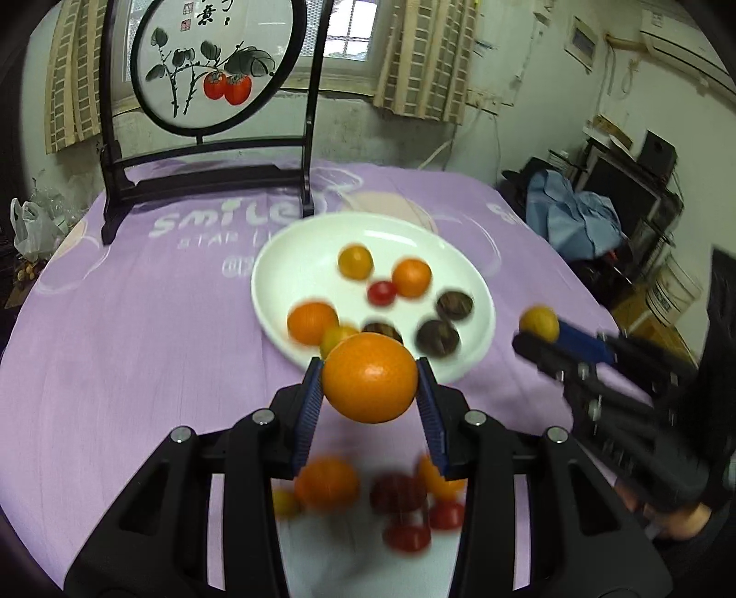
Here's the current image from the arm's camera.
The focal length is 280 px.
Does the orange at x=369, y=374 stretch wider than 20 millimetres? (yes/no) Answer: Yes.
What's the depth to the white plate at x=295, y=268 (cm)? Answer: From where the picture was taken, the white plate at x=295, y=268 is about 30.8 centimetres away.
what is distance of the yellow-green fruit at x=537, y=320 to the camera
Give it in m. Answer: The camera is separated from the yellow-green fruit at x=537, y=320 by 0.145 metres.
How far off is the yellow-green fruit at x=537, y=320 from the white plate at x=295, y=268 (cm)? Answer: The actual distance between the white plate at x=295, y=268 and the yellow-green fruit at x=537, y=320 is close to 24.8 centimetres.
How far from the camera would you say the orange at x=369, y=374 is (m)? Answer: The orange at x=369, y=374 lies at roughly 0.098 metres from the camera.
